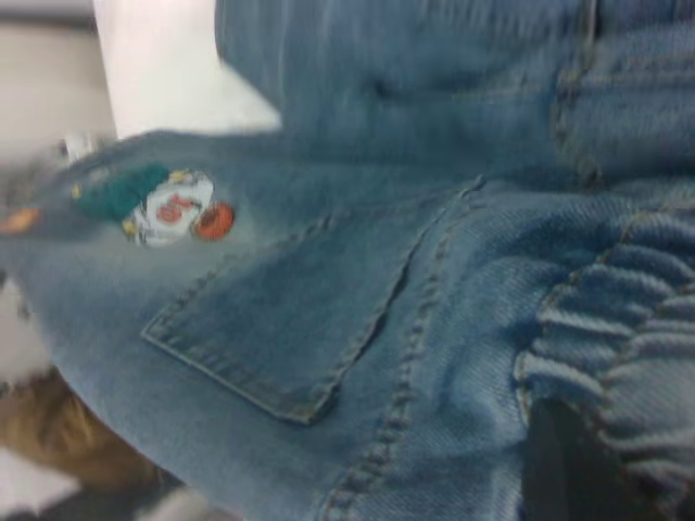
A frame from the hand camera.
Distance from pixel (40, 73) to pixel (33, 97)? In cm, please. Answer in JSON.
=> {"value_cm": 3.3}
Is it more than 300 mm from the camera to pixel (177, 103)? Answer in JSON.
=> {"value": true}
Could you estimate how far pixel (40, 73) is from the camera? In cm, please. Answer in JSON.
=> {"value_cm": 88.4}
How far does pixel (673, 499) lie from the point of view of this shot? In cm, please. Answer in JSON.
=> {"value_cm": 11.0}
